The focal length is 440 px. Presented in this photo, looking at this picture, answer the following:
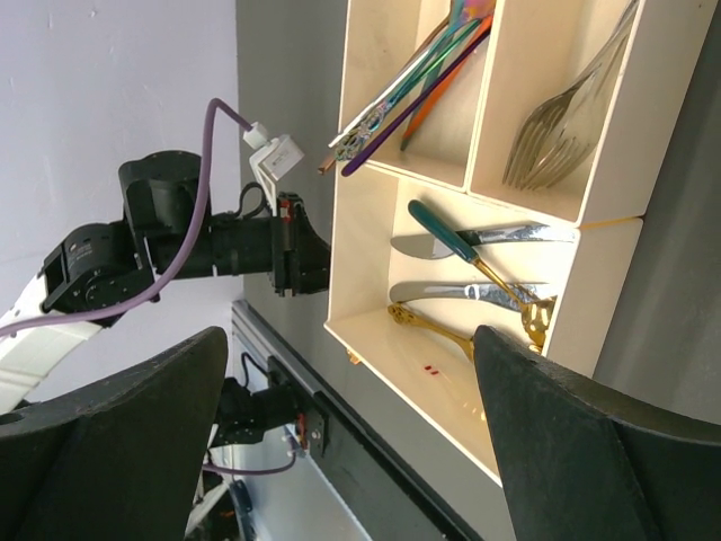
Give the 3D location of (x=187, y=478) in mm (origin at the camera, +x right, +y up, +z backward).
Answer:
(-45, -53, -114)

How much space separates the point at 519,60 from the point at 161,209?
294mm

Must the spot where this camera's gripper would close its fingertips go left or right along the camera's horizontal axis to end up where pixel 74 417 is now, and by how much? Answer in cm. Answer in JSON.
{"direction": "left", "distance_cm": 4.4}

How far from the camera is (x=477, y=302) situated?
0.361 meters

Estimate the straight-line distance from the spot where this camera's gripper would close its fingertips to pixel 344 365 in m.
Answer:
0.432

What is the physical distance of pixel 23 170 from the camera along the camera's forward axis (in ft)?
2.212

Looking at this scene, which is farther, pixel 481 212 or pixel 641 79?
pixel 481 212

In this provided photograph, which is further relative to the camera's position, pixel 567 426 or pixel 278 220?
pixel 278 220

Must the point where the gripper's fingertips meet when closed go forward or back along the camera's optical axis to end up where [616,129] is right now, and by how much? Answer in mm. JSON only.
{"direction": "forward", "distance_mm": 48}

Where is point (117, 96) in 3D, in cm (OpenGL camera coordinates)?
(-39.3, 28.8, -70.8)

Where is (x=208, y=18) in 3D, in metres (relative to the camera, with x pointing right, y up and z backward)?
(-0.256, 0.432, -0.739)

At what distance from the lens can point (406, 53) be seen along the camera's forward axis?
14.71 inches

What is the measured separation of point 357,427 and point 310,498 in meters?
0.236

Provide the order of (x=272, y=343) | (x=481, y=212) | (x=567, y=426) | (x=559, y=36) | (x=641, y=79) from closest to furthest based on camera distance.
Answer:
(x=567, y=426) → (x=641, y=79) → (x=559, y=36) → (x=481, y=212) → (x=272, y=343)

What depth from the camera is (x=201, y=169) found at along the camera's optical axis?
1.204 ft

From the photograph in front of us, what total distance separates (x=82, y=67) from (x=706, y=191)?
31.51 inches

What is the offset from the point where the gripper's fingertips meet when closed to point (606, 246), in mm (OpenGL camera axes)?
(134, 35, -83)

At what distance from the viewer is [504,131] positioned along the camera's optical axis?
26.0 centimetres

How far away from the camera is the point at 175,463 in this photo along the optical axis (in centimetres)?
10.6

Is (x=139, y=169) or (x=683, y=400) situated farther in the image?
(x=139, y=169)

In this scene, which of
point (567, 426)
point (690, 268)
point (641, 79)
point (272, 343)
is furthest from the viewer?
point (272, 343)

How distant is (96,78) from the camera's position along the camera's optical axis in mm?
684

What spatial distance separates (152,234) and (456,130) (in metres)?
0.271

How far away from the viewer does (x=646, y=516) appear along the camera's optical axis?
63mm

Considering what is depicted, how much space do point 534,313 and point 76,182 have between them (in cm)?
74.1

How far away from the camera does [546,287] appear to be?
30.2cm

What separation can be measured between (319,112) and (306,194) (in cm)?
10.6
